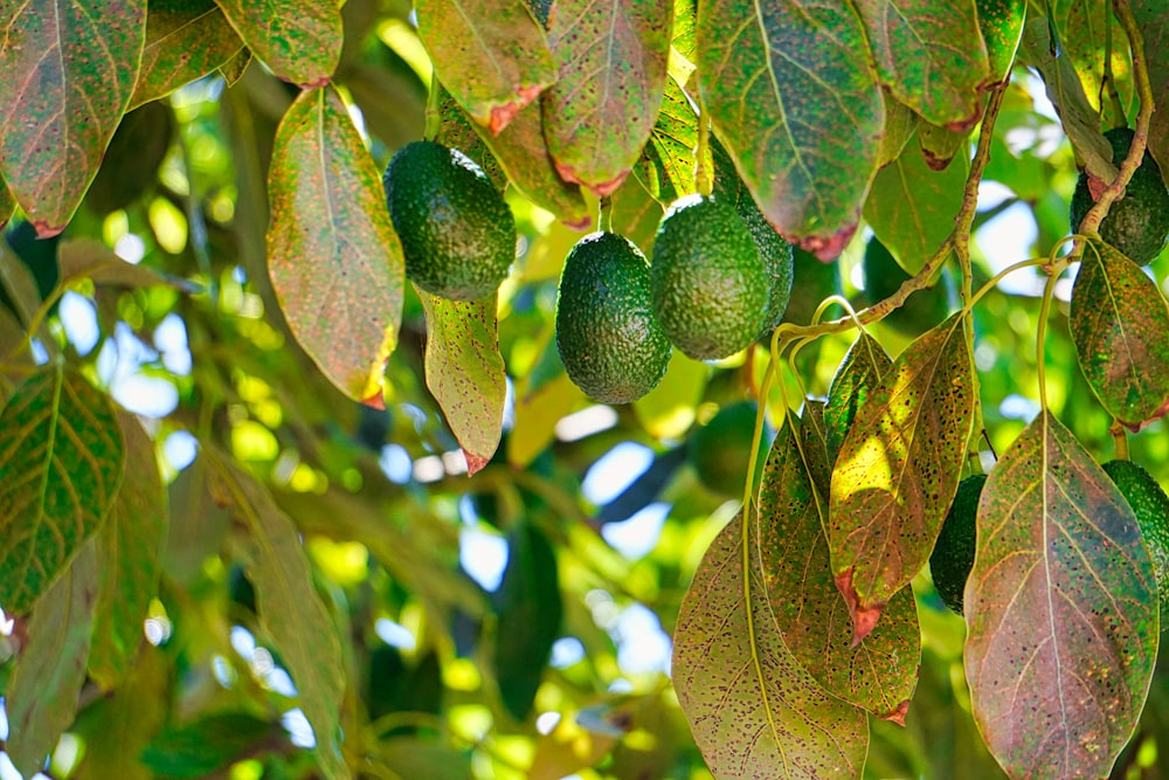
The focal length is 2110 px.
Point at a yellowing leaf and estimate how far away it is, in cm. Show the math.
Location: (333, 246)
Edge pixels: (308, 91), (359, 400)
Size in pixels = √((359 - 308)² + (400 - 91)²) = 313 px
Actual size ≈ 15.0 cm
Distance from the camera = focal length × actual size / size in pixels = 2110 × 15.0 / 313 = 101.1 cm
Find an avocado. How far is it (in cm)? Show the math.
Location: (609, 321)
Edge pixels: (595, 233), (622, 402)
Size in pixels = √((622 - 595)² + (402 - 233)²) = 171 px
Actual size ≈ 9.4 cm
Distance from the camera = focal length × actual size / size in pixels = 2110 × 9.4 / 171 = 116.0 cm
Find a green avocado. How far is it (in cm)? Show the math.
Location: (449, 221)
Edge pixels: (409, 144), (485, 296)
Size in pixels = √((485 - 409)² + (296 - 144)²) = 170 px
Actual size ≈ 8.9 cm
Distance from the camera = focal length × actual size / size in pixels = 2110 × 8.9 / 170 = 110.5 cm
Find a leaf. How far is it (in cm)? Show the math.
Location: (901, 471)
Edge pixels: (855, 640), (955, 315)
Size in pixels = √((955 - 855)² + (640 - 315)²) = 340 px
Actual size ≈ 18.4 cm
Distance from the camera = focal length × actual size / size in pixels = 2110 × 18.4 / 340 = 114.2 cm
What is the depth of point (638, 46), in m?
1.032
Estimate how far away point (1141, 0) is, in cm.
124.6
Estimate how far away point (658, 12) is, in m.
1.044
